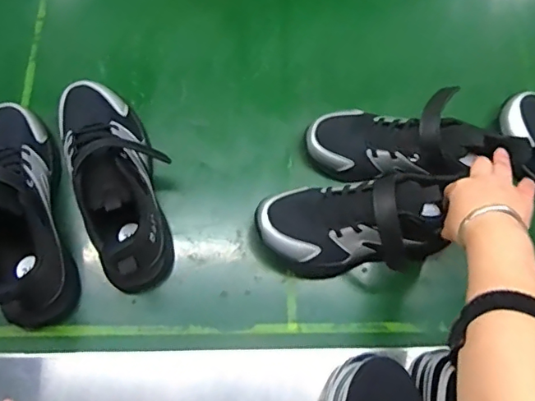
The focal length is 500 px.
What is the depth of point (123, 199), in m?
0.510
